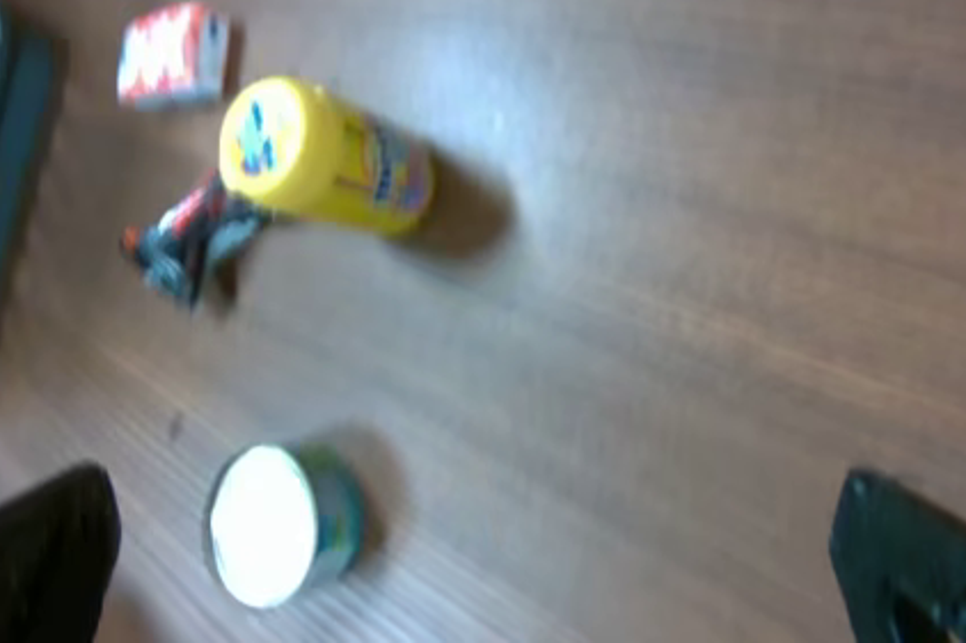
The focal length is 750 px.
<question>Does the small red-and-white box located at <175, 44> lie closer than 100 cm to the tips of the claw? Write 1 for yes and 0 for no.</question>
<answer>1</answer>
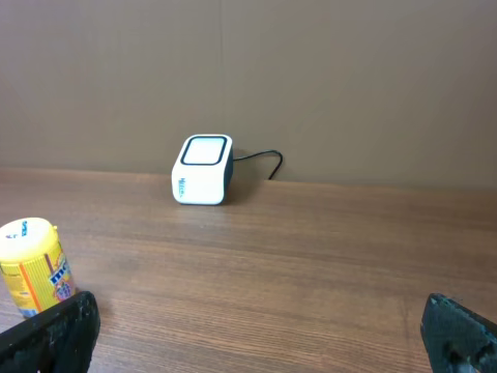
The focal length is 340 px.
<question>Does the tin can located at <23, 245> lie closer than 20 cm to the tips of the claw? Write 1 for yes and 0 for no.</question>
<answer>0</answer>
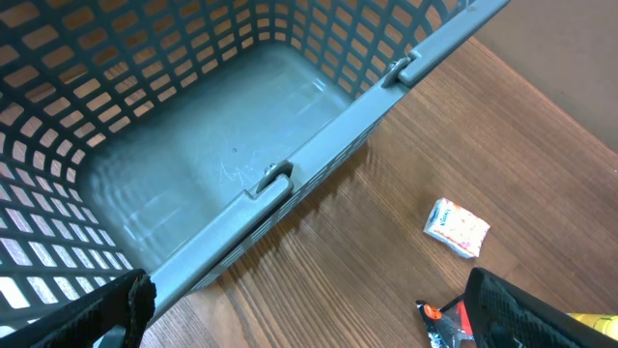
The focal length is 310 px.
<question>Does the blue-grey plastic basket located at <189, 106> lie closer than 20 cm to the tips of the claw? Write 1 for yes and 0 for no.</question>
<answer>0</answer>
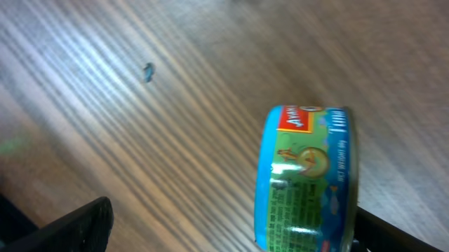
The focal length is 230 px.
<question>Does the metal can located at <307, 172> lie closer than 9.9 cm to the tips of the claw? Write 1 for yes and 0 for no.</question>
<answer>1</answer>
